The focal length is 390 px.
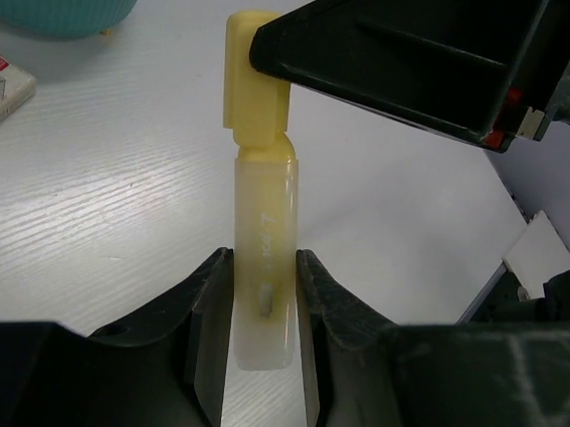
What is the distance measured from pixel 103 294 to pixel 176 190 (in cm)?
9.5

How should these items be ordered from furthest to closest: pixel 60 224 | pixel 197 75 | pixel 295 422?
pixel 197 75
pixel 295 422
pixel 60 224

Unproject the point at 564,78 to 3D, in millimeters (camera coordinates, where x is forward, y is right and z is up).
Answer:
(122, 87, 42)

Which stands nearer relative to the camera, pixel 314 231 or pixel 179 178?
pixel 179 178

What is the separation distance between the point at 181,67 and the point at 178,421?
0.34 m

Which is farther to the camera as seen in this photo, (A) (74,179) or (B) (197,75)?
(B) (197,75)

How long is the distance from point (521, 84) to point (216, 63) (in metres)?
0.30

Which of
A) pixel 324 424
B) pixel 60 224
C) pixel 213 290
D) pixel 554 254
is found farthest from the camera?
pixel 554 254

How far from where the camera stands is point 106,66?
0.31m

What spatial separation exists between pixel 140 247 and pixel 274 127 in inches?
7.08

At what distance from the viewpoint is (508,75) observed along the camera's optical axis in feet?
0.40

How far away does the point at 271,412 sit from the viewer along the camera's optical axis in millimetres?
284

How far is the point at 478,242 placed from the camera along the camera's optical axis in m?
0.52

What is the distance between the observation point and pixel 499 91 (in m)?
0.12

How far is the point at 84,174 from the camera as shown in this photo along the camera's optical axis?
10.66 inches

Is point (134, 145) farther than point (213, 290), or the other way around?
point (134, 145)

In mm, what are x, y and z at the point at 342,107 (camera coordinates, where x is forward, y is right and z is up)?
(460, 67, 124)

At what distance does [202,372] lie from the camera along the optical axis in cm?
8.5

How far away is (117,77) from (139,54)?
0.112 feet

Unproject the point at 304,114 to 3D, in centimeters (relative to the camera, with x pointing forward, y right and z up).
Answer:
(42.0, 2.0, 10.6)

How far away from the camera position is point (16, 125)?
0.844ft

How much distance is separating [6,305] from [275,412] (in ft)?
0.62

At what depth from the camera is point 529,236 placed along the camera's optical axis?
595 mm
